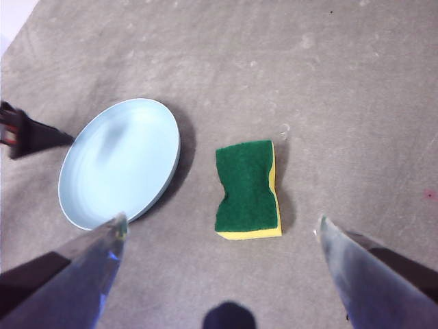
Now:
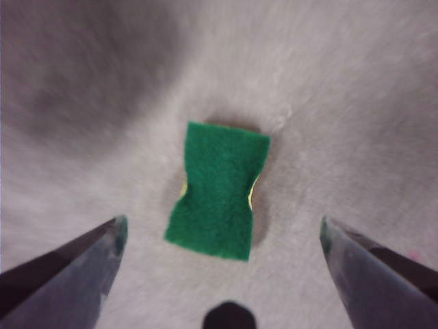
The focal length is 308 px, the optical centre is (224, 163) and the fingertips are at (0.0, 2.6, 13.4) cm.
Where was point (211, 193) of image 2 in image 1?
[239, 187]
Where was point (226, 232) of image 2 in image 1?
[255, 210]
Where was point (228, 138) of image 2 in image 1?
[242, 149]
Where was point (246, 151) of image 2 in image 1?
[256, 153]
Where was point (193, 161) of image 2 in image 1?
[223, 172]
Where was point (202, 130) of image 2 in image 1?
[224, 150]
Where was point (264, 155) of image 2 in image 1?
[270, 153]
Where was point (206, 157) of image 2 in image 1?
[230, 166]
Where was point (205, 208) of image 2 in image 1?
[238, 198]
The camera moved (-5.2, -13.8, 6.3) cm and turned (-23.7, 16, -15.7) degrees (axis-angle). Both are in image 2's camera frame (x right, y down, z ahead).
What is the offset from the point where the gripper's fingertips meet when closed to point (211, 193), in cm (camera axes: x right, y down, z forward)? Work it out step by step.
Match in image 1: (239, 187)
Lens distortion: small
With the camera's turn undone = (239, 187) rotated by (23.7, -16, 15.7) degrees = (161, 46)
Shift in y = 46 - 193 = -147 px
Pixels from centre = 46 - 163 = -117 px
Depth = (focal length * move down - pixels from centre * move ahead) / shift = (308 * (-13.8) - (-117) * 6.3) / (-147) = (-4250.4 - (-737.1)) / (-147) = -3513.3 / (-147) = 23.9 cm
Right of the camera = (x - centre x) * depth / focal length = (211 - 224) * 23.9 / 308 = -1.0 cm
Down from the camera = (y - centre y) * depth / focal length = (193 - 163) * 23.9 / 308 = 2.3 cm
Offset = (right, down, depth) - fingertips = (-1.0, 2.3, 23.9) - (0.0, 2.6, 13.4) = (-1.0, -0.3, 10.5) cm
If I closed now, would that point be between the fingertips? no
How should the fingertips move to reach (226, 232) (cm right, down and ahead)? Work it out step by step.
Match in image 1: (255, 210)
Lens distortion: small
With the camera's turn undone = (255, 210) rotated by (23.7, -16, 15.7) degrees = (172, 76)
Shift in y = 76 - 232 = -156 px
Pixels from centre = 76 - 163 = -87 px
Depth = (focal length * move down - pixels from centre * move ahead) / shift = (308 * (-13.8) - (-87) * 6.3) / (-156) = (-4250.4 - (-548.1)) / (-156) = -3702.3 / (-156) = 23.7 cm
Right of the camera = (x - centre x) * depth / focal length = (226 - 224) * 23.7 / 308 = 0.2 cm
Down from the camera = (y - centre y) * depth / focal length = (232 - 163) * 23.7 / 308 = 5.3 cm
Offset = (right, down, depth) - fingertips = (0.2, 5.3, 23.7) - (0.0, 2.6, 13.4) = (0.2, 2.7, 10.3) cm
If I closed now, would that point be between the fingertips? no
